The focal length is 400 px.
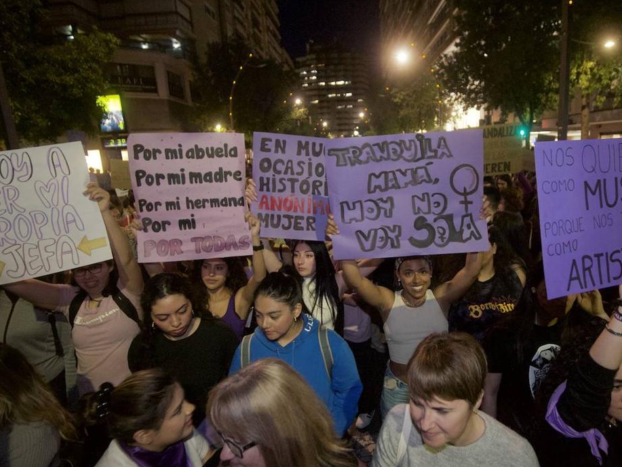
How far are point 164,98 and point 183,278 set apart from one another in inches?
1604

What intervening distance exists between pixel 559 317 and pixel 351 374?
1.55 metres

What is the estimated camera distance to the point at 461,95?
76.1 feet

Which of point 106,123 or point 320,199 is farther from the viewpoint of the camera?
point 106,123

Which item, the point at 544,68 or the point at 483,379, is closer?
the point at 483,379

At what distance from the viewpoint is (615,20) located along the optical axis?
13.0 m

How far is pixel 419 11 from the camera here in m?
72.6

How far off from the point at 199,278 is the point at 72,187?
1.51 meters

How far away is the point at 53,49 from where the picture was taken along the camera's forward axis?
62.0 ft

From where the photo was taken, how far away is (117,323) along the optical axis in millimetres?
3427

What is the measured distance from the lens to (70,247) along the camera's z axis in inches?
127

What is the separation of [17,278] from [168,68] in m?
42.7

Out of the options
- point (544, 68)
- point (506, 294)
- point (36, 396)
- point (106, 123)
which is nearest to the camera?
point (36, 396)

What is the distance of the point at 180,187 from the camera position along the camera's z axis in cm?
372

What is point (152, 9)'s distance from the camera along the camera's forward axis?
4230 centimetres

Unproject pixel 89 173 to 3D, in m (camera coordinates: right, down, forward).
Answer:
(-1.82, -0.49, 3.44)

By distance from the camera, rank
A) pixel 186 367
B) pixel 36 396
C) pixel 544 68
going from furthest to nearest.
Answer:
1. pixel 544 68
2. pixel 186 367
3. pixel 36 396

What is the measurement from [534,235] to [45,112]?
20.3 meters

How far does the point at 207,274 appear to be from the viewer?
153 inches

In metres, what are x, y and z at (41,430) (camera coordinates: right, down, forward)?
(-1.58, 1.16, 2.44)

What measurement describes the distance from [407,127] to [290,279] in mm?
46998

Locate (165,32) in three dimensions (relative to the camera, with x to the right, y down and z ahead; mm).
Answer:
(-14718, -20585, 42406)

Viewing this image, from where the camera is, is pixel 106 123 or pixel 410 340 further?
pixel 106 123
